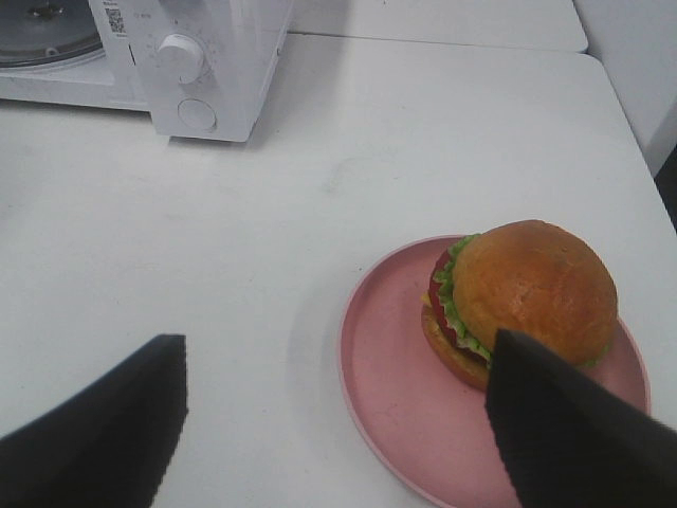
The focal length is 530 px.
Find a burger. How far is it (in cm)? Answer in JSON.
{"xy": [534, 279], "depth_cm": 30.5}
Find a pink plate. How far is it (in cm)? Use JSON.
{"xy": [391, 393], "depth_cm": 36.6}
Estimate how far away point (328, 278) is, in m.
0.435
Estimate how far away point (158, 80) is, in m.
0.477
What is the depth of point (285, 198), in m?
0.496
